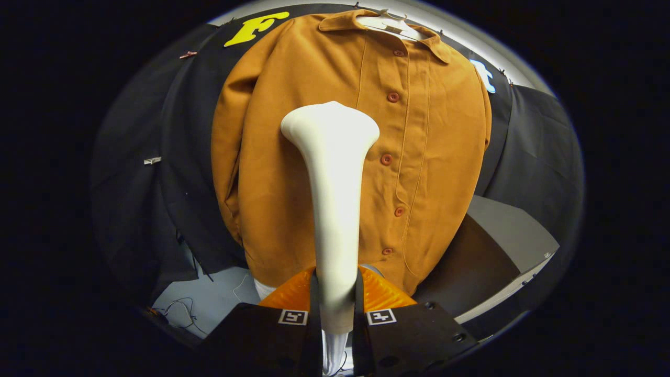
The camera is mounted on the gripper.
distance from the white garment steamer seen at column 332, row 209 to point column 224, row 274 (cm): 140
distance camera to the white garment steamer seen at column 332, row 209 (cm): 12
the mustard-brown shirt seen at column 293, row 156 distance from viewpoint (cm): 20
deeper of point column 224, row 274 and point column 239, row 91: point column 224, row 274
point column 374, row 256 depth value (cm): 26
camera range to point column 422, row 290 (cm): 28
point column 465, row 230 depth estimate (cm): 22
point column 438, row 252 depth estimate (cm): 25
